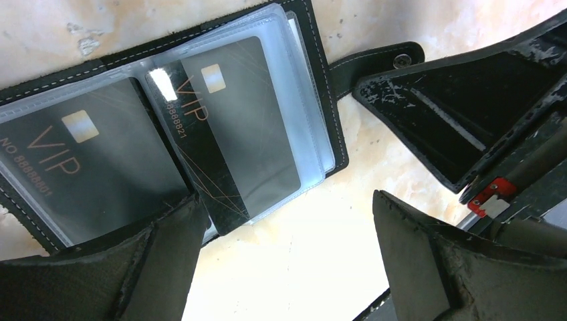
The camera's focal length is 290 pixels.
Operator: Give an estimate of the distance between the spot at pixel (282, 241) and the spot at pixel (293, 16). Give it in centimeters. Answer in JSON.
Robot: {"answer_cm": 13.4}
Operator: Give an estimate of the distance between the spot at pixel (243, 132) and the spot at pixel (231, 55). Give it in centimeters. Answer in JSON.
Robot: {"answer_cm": 3.7}
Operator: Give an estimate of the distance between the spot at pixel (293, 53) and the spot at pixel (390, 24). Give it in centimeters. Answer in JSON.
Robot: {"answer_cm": 7.3}
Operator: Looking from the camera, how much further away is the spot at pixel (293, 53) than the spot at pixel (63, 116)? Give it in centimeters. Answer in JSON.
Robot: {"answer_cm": 3.4}
